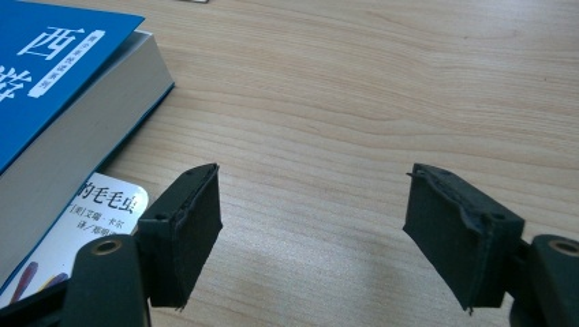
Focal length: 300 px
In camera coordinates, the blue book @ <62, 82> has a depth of 12.5 cm.
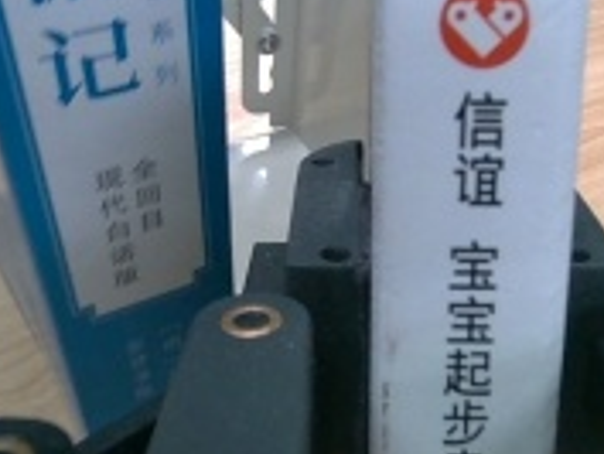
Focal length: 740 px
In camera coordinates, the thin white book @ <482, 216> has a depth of 6.8 cm.
